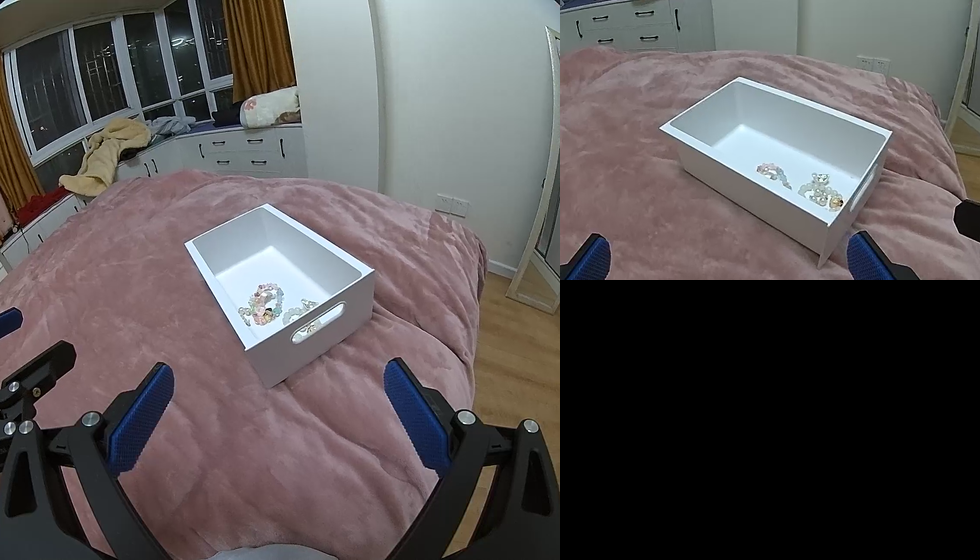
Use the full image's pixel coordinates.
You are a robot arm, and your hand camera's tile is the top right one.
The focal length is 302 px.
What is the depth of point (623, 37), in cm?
180.3
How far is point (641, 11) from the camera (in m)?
1.655
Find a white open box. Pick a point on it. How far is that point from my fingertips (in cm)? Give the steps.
Where the fingertips would meet: at (725, 230), depth ≈ 13.1 cm
White open box: at (880, 141), depth ≈ 37.7 cm
Ahead = object depth - fingertip depth = 37.7 - 13.1 = 24.6 cm
Right of the fingertips ≈ 21.3 cm
Down from the fingertips ≈ -4.8 cm
Total distance = √(ahead² + right² + down²) = √(24.6² + 21.3² + (-4.8)²) = 32.9 cm
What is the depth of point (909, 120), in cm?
49.0
